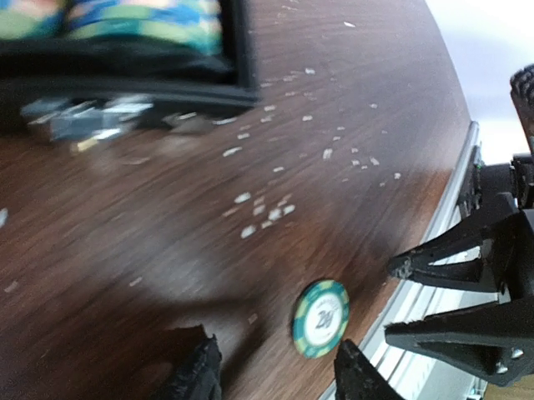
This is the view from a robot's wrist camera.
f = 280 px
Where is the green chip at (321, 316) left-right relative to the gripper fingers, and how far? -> To line the gripper up with the green chip at (321, 316), it needs to move 0.9 inches right.
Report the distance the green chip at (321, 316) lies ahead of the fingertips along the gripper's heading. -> For the fingertips to be even with the green chip at (321, 316), the arm must advance 1.3 inches.
